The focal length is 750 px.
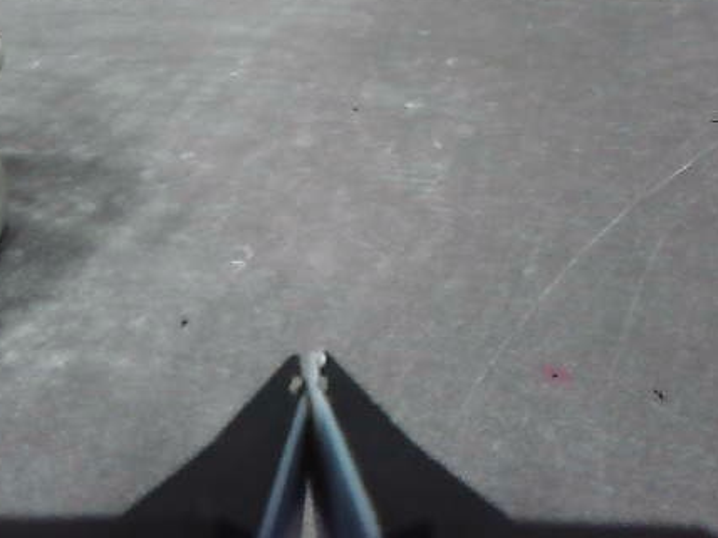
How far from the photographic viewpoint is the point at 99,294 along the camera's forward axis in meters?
0.35

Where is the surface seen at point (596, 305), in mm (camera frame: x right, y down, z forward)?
(101, 15, 334)

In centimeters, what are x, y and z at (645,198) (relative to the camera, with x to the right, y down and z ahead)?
(14.8, -3.7, 40.2)

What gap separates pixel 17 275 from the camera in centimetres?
36.9

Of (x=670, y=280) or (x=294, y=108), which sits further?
(x=294, y=108)

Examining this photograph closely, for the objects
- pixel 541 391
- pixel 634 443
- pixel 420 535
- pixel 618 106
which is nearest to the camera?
pixel 420 535

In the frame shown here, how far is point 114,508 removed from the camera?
258 mm

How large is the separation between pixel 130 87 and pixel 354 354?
1.149 ft

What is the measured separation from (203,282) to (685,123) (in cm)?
31.0

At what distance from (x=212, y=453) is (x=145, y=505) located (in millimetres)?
13

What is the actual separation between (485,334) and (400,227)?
90mm

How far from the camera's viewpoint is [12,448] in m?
0.28

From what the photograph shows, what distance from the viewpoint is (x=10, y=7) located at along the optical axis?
0.76m

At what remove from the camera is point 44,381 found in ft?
1.01

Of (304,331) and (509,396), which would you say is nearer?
(509,396)

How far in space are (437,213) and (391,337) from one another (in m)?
0.10

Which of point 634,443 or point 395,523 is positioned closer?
point 395,523

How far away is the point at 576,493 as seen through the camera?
0.848ft

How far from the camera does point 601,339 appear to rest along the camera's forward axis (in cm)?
31.7

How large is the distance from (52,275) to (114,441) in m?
0.12

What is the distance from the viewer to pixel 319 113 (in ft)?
1.67

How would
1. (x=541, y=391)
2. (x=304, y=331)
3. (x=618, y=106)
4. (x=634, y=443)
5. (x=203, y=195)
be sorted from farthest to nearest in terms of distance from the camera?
1. (x=618, y=106)
2. (x=203, y=195)
3. (x=304, y=331)
4. (x=541, y=391)
5. (x=634, y=443)

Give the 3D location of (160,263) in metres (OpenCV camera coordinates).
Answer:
(-0.099, -0.002, 0.373)
